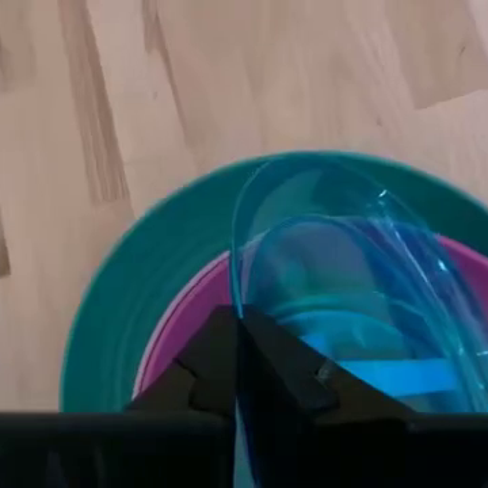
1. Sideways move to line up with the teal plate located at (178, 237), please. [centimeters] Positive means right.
-1.8
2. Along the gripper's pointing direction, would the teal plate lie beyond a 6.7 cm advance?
yes
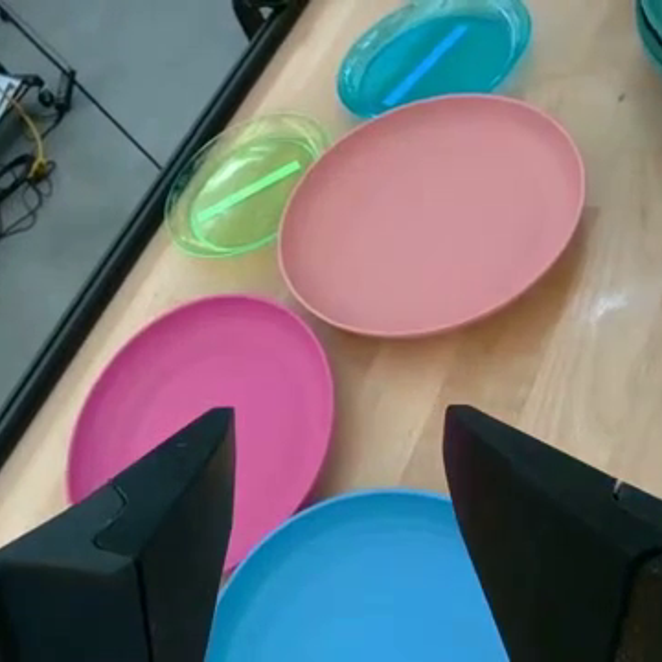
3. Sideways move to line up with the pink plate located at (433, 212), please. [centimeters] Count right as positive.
9.3
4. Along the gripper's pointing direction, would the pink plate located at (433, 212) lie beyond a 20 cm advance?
yes
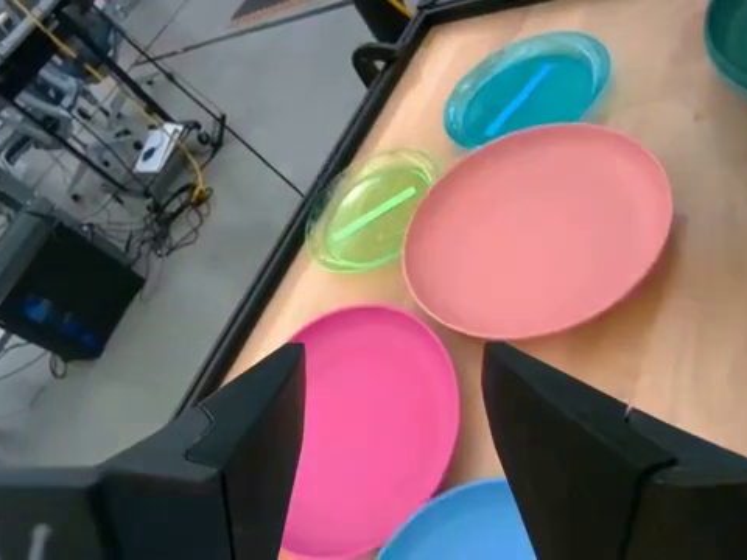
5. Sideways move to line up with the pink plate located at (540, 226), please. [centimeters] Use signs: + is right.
14.3
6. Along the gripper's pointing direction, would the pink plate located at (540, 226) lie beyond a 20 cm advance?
yes
